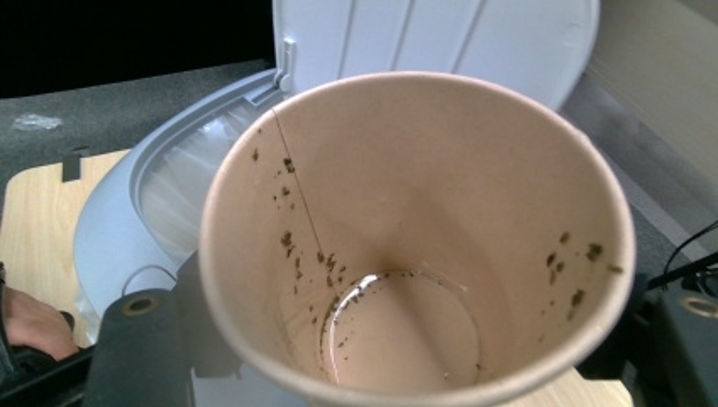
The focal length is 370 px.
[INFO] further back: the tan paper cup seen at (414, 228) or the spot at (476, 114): tan paper cup seen at (414, 228)
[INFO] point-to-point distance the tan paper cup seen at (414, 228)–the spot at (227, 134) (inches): 6.2
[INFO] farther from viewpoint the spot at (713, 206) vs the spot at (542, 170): spot at (713, 206)
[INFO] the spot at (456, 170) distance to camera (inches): 4.5
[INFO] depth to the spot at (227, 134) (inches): 9.7
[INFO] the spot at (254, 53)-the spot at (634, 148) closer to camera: spot at (254, 53)
